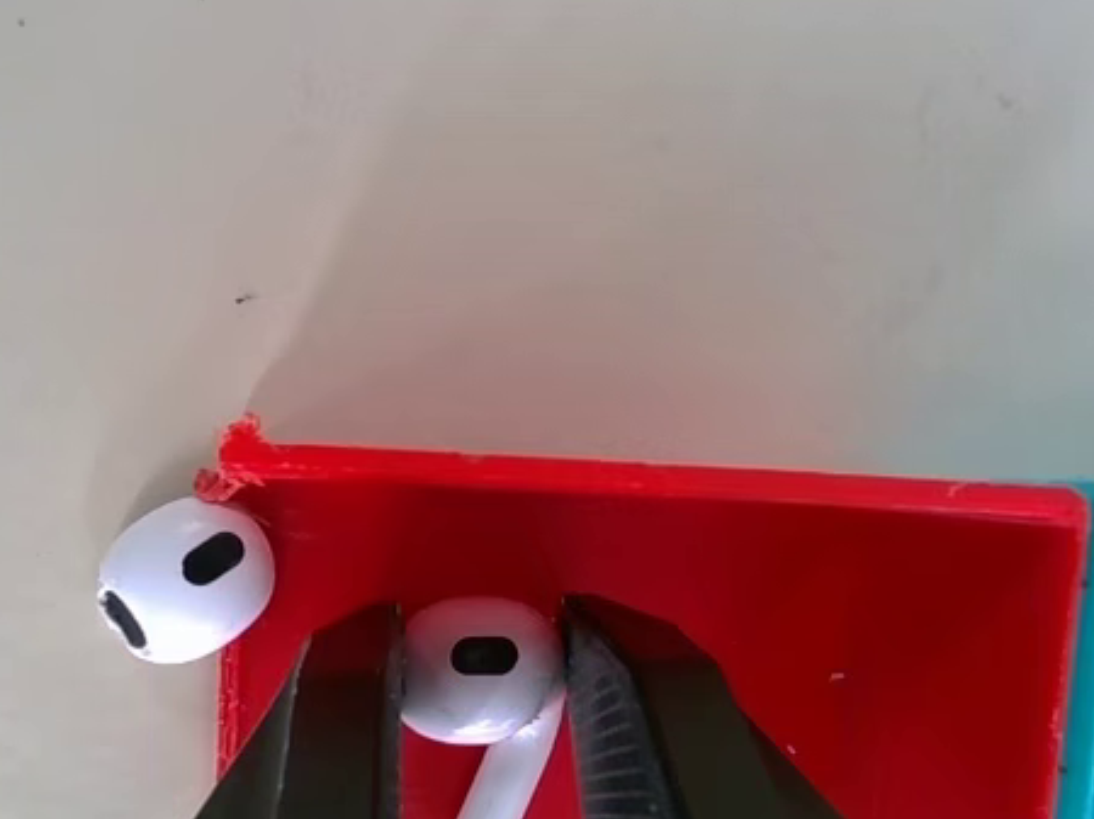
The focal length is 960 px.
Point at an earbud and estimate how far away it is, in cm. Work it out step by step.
Position in the image: (188, 574)
Endpoints: (117, 630), (257, 525)
Span in pixels = √((257 − 117)² + (630 − 525)²) = 175 px
Physical span ≈ 1.8 cm
Distance = focal length × physical span / span in pixels = 960 × 1.8 / 175 = 9.9 cm
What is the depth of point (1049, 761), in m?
0.09
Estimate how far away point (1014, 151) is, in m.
0.11
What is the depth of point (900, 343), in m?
0.11
